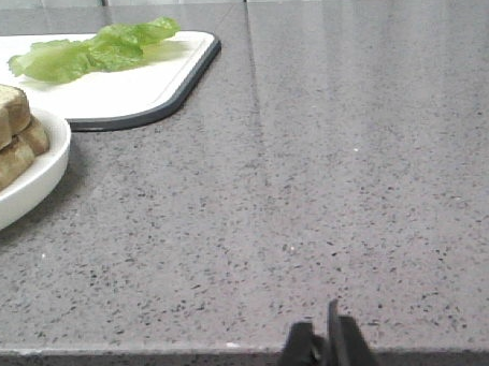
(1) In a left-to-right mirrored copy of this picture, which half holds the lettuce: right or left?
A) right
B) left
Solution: A
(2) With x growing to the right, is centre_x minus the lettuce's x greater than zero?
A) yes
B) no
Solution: A
